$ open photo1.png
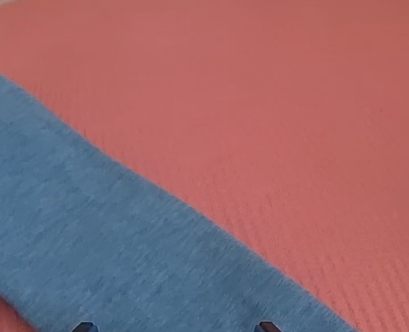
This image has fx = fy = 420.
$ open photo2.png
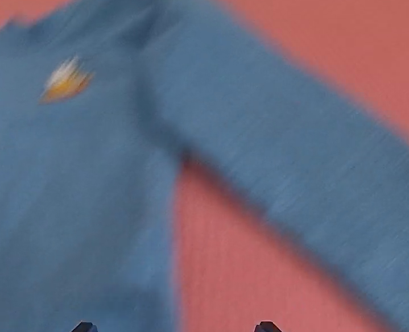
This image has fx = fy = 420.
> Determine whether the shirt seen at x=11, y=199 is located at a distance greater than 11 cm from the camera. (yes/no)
Yes
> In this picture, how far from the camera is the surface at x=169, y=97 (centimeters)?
About 26.1 cm
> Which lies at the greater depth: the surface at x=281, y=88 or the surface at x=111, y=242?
The surface at x=281, y=88
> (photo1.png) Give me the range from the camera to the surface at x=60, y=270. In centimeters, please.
About 19.6 cm
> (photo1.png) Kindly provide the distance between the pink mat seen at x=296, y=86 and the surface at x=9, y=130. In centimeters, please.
About 19.7 cm
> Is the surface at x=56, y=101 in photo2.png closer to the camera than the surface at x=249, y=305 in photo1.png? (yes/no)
No
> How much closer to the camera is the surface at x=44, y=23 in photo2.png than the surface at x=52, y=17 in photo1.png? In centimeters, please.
6.8 cm
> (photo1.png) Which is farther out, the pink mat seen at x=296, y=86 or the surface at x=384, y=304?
The pink mat seen at x=296, y=86
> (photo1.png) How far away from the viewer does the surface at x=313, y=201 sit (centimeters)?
About 22.8 cm
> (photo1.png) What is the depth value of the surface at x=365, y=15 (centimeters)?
About 38.9 cm
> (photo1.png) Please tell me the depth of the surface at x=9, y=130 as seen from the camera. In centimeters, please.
About 24.7 cm
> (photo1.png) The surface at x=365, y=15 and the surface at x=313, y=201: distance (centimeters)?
About 25.5 cm
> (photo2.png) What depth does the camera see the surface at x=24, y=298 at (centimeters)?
About 21.1 cm
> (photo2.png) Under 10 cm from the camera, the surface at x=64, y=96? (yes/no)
No
